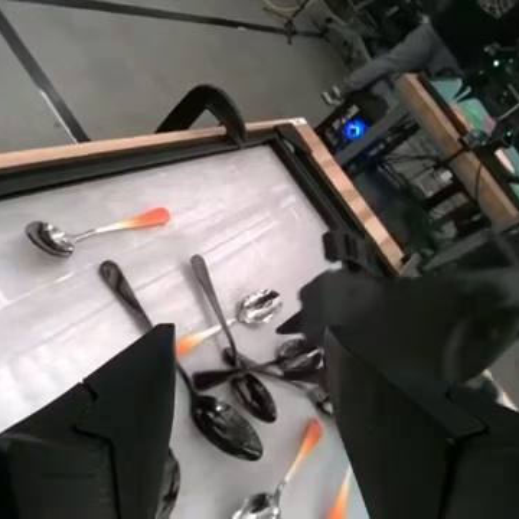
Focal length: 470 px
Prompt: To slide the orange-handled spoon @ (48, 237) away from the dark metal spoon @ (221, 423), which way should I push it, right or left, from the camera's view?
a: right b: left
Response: b

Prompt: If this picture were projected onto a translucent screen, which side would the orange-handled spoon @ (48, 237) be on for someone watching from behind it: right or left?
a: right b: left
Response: a

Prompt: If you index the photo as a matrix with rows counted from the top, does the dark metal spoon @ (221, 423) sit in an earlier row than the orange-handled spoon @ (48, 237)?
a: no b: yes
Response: a

